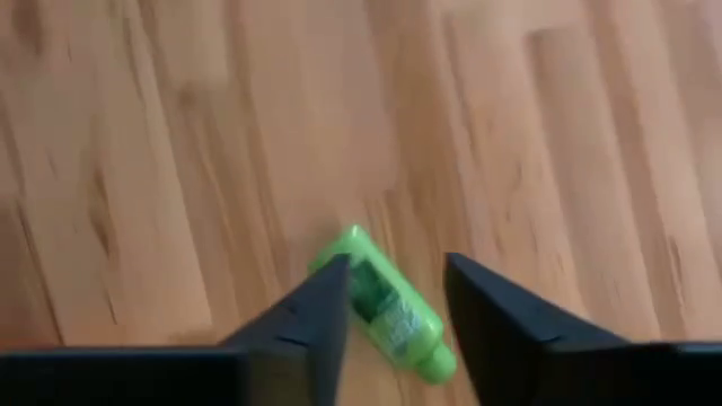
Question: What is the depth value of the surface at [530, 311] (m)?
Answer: 0.069 metres

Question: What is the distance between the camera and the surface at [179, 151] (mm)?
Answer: 219 millimetres

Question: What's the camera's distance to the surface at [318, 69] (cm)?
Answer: 22.4 centimetres

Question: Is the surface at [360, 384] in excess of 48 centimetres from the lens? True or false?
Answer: false

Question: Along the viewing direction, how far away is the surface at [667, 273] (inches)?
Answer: 8.7 inches

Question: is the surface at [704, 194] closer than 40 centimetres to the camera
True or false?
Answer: true

